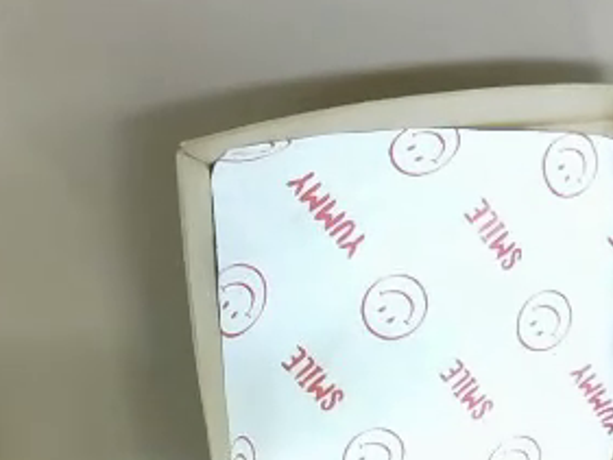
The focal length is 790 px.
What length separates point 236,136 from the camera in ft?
0.570

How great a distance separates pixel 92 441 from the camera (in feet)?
0.645

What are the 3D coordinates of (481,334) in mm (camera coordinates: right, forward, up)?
(48, 211, -27)

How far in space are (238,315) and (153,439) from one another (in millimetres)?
42

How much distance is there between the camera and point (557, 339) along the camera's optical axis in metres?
0.217

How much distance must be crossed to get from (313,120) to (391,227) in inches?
1.55

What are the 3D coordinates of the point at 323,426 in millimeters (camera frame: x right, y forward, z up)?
(5, 208, -52)

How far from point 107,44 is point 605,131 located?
13.2 cm

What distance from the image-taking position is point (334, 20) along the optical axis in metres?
0.187

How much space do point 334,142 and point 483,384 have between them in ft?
0.266

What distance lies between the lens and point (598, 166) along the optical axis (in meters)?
0.207

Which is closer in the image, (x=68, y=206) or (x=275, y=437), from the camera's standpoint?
(x=68, y=206)

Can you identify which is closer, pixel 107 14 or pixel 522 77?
pixel 107 14

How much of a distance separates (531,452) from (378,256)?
81 mm

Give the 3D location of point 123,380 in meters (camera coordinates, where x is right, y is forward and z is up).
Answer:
(-0.046, 0.195, -0.038)

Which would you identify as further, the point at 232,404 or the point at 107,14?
the point at 232,404

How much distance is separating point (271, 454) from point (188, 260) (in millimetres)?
63

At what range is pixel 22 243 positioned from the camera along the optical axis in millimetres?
182

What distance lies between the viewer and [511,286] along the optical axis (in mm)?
209

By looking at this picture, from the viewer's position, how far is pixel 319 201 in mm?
192

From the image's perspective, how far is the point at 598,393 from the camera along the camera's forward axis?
0.224 meters
